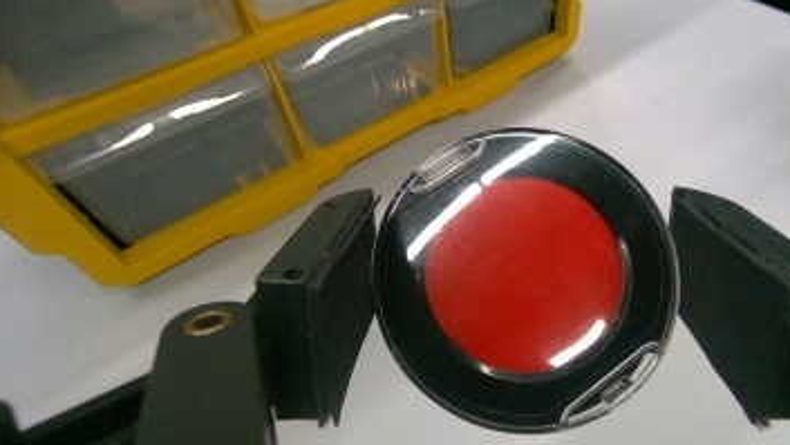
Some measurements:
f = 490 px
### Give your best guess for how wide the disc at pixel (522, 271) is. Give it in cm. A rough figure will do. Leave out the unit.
5

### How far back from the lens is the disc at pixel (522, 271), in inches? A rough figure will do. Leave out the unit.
3

